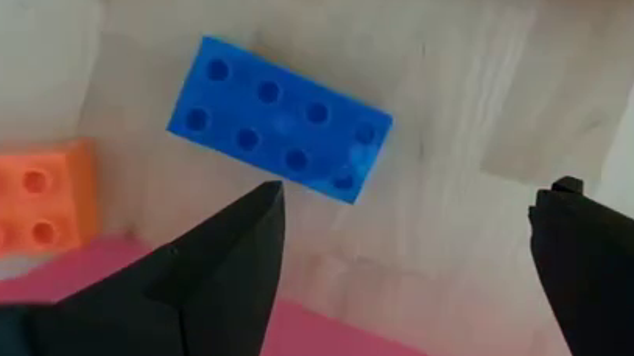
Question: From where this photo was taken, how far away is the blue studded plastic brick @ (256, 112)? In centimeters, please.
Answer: 15.2 cm.

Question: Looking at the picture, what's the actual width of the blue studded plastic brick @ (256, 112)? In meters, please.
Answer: 0.030 m.

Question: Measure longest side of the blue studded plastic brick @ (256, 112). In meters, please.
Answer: 0.061 m.

